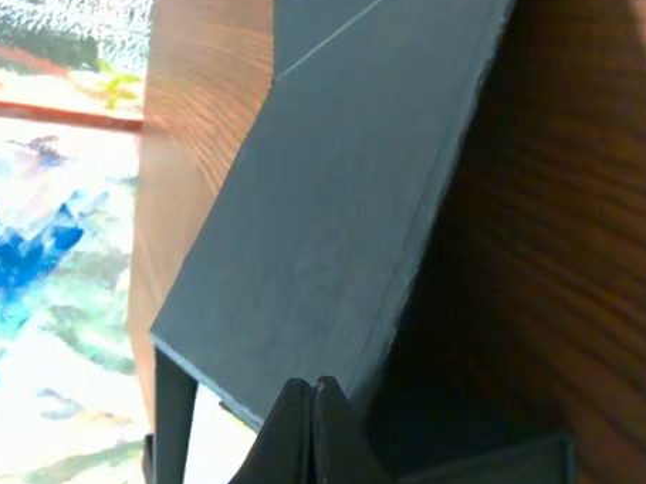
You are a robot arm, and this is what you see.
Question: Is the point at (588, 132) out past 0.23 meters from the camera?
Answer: no

